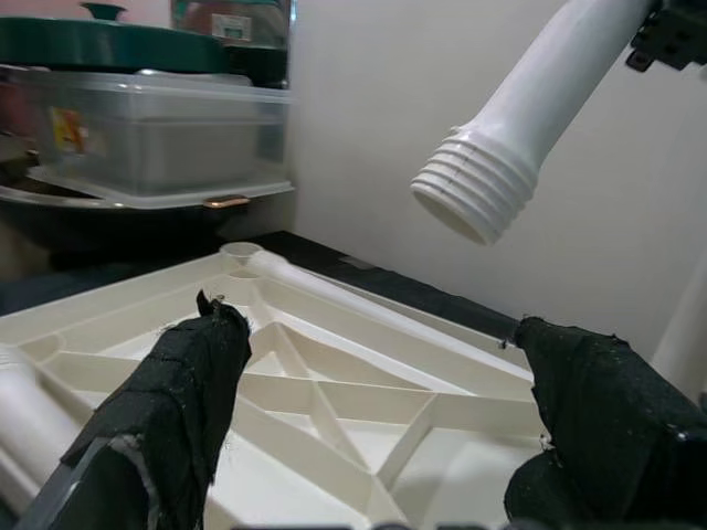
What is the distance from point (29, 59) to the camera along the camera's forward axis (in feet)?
1.50

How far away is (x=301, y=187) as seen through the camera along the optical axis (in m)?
0.65

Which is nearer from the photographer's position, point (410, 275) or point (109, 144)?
point (109, 144)

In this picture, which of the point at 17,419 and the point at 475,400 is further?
the point at 475,400

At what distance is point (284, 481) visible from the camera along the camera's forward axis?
10.04 inches

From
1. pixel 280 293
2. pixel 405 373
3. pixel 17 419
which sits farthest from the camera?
pixel 280 293

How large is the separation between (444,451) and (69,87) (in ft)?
1.60

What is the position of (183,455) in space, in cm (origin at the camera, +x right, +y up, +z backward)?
(-2.7, -2.9, -6.9)

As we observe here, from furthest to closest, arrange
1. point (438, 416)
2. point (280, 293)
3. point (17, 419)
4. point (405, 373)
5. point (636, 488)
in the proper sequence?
point (280, 293)
point (405, 373)
point (438, 416)
point (17, 419)
point (636, 488)

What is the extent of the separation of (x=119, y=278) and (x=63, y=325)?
15.8 cm

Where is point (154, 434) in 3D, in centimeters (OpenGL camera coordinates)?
(-2.8, -2.3, -6.1)

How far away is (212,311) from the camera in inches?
3.93

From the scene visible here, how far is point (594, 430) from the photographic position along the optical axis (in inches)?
3.00

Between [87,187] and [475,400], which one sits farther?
[87,187]

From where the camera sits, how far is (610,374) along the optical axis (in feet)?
0.24

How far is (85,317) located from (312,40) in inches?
17.25

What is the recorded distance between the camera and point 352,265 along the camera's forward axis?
0.62m

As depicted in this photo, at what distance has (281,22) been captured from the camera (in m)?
0.58

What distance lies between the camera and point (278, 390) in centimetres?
30.9

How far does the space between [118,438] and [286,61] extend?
2.002 ft

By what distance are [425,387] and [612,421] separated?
28.9 centimetres

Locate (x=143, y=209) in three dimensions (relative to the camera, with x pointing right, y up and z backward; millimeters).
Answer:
(-234, 61, -490)

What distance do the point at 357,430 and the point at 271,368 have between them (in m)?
0.10
